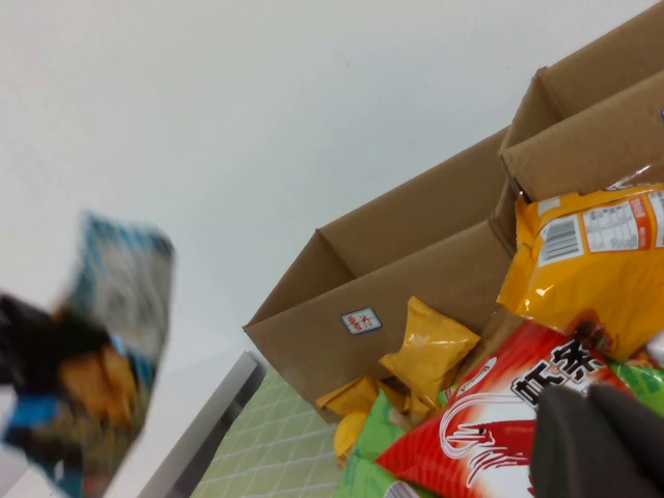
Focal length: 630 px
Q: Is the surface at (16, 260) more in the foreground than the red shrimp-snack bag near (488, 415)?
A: nope
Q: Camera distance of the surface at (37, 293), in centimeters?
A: about 117.0 centimeters
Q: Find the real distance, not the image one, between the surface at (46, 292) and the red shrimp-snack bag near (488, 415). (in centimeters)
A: about 99.3 centimeters
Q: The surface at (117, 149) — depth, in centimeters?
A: about 89.2 centimeters
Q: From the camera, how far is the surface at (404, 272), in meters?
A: about 0.546 meters
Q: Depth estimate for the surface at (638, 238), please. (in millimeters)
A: about 355 millimeters
